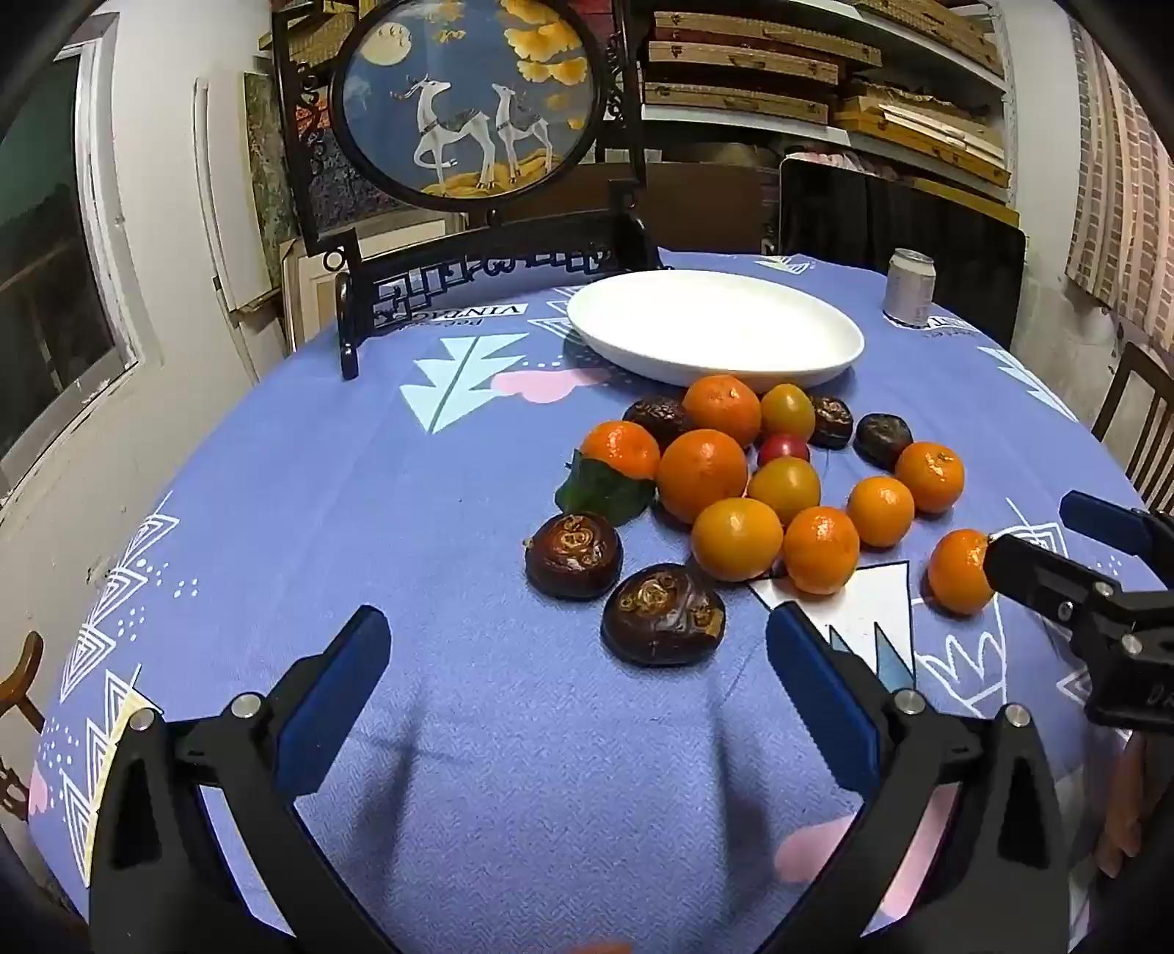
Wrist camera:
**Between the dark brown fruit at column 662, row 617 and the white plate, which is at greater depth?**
The white plate

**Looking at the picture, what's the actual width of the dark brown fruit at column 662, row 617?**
0.046 m

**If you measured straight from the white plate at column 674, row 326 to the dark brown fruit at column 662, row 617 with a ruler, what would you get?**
0.313 m

